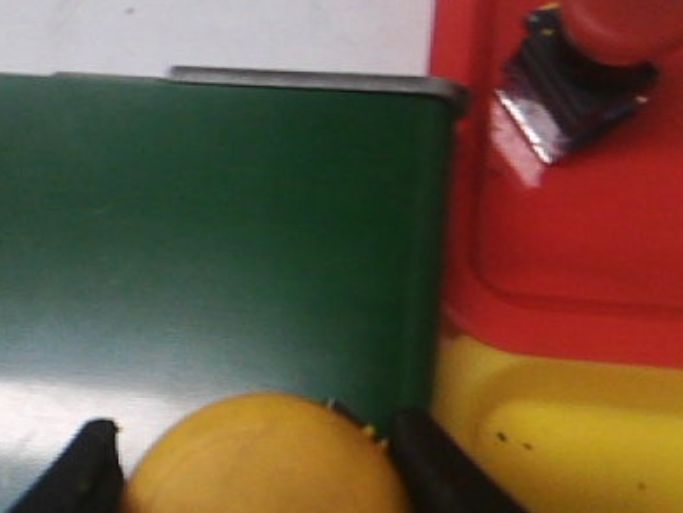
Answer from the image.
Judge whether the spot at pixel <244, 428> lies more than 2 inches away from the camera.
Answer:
Yes
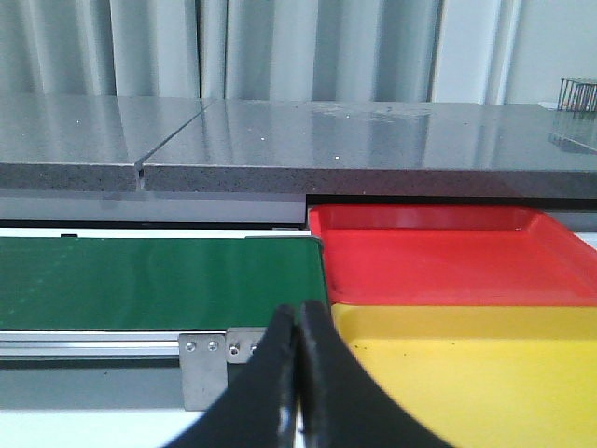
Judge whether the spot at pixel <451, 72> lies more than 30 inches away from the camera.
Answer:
Yes
